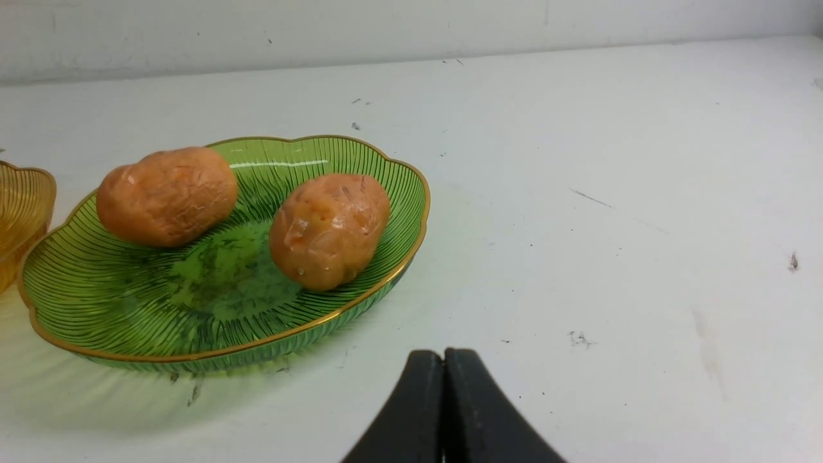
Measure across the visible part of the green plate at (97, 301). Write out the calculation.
True size ~ 23.0 cm
Edges: (38, 334), (426, 180)
Size in pixels = sqrt((426 - 38)**2 + (334 - 180)**2) = 417 px
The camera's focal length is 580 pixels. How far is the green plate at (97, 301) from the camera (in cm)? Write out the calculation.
Distance from the camera = focal length * true size / size in pixels = 580 * 23.0 / 417 = 32.0 cm
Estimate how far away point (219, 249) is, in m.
0.398
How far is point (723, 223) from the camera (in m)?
0.411
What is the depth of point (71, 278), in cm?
34.8
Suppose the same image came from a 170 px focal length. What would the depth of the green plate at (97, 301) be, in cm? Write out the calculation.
Distance from the camera = focal length * true size / size in pixels = 170 * 23.0 / 417 = 9.4 cm
